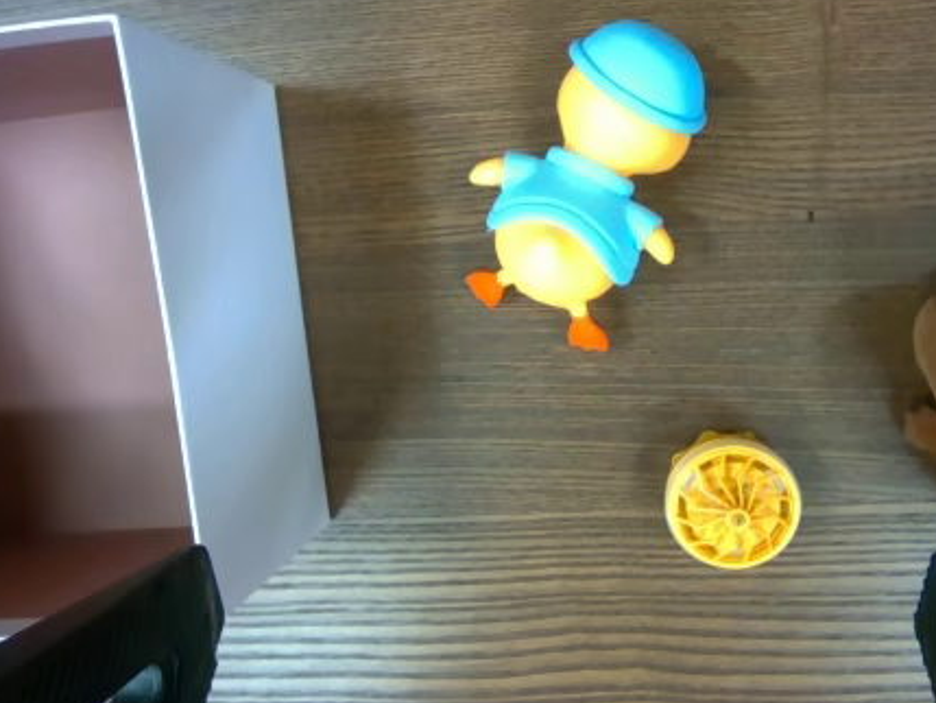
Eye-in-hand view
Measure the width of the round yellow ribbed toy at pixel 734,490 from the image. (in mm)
50

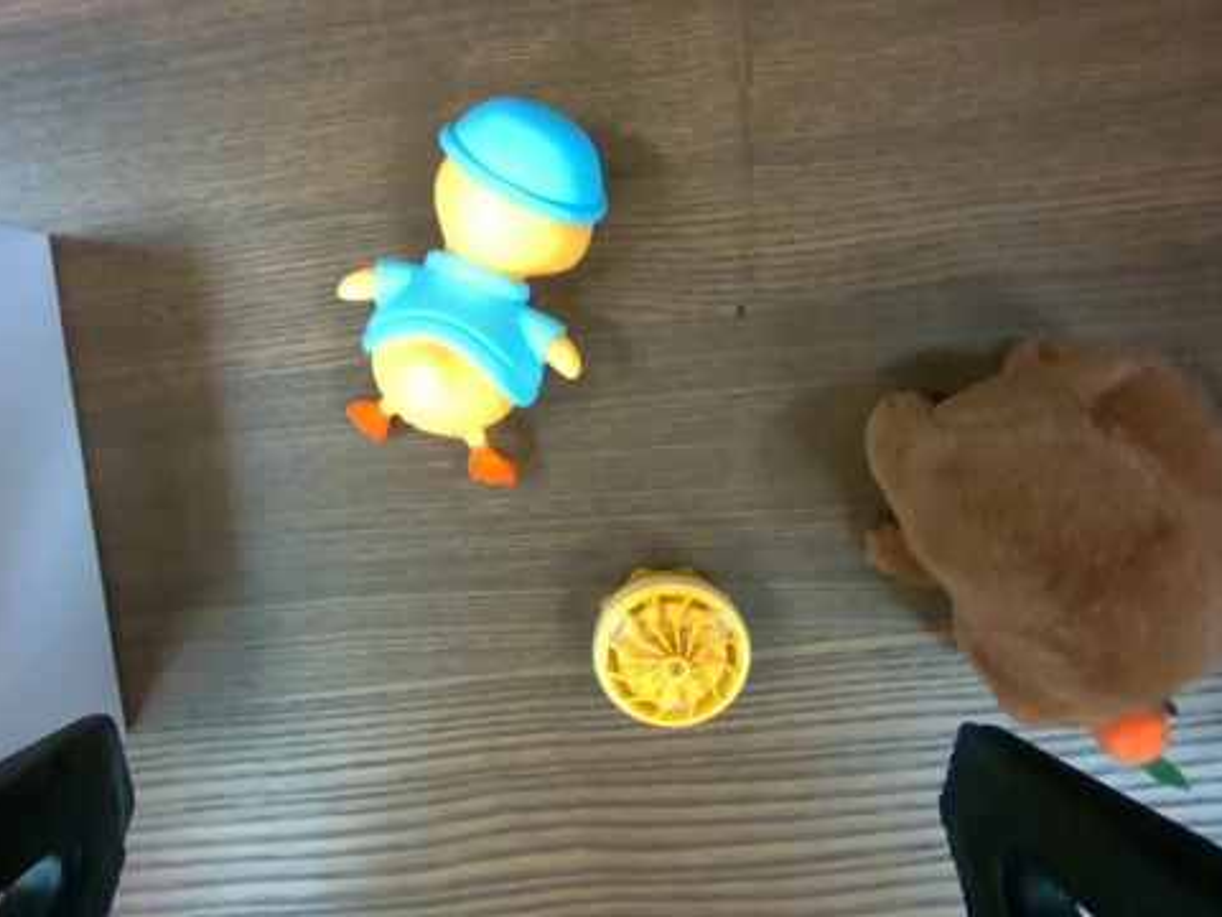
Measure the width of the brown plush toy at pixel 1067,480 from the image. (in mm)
91

